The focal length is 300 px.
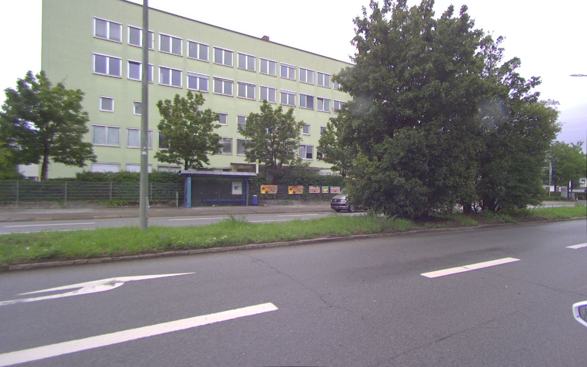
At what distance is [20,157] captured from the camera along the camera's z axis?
18.9 metres

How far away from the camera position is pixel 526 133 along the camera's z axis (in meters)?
13.1

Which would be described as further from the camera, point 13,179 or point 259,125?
point 259,125

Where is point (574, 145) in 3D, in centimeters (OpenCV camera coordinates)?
(5704, -801, 6172)

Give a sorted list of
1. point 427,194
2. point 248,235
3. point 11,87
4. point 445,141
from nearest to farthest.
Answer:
1. point 248,235
2. point 445,141
3. point 427,194
4. point 11,87

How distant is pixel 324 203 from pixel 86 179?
18082mm

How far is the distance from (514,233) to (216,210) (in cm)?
1549

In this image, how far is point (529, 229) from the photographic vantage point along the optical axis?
10.8 m

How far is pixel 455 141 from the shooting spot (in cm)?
1061

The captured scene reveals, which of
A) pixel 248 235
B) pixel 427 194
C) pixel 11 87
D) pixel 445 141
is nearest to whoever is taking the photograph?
pixel 248 235

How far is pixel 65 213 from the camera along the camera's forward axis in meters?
15.6

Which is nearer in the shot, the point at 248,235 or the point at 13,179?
the point at 248,235

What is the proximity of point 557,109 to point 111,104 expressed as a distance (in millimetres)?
33406

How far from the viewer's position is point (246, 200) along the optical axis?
24302 mm

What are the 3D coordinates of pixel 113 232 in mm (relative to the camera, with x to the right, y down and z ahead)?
(-3979, 976, 6562)

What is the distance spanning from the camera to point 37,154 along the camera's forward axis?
19.0m

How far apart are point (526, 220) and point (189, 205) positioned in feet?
63.9

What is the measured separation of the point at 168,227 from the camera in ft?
23.2

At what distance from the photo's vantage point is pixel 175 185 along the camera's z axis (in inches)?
904

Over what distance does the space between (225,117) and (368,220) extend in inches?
1126

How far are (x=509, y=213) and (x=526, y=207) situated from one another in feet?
9.54

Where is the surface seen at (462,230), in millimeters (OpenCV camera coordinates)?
(5634, 1464, 10195)

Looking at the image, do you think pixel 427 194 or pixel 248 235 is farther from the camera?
pixel 427 194
